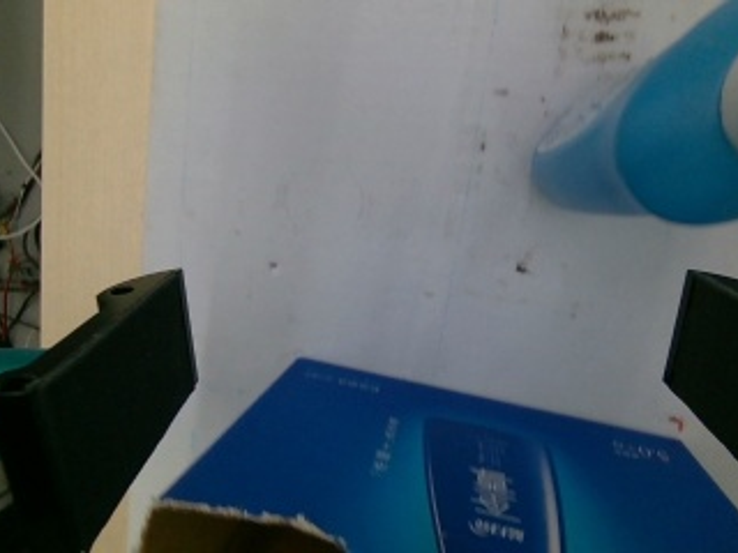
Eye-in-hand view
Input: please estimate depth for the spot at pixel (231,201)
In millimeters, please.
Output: 322 mm.
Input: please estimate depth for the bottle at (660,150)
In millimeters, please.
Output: 126 mm.
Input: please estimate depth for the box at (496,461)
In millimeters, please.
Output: 239 mm.
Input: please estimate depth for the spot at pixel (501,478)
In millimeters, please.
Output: 225 mm.
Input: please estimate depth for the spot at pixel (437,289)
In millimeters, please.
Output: 309 mm.
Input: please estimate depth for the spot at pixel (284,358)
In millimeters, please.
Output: 335 mm.
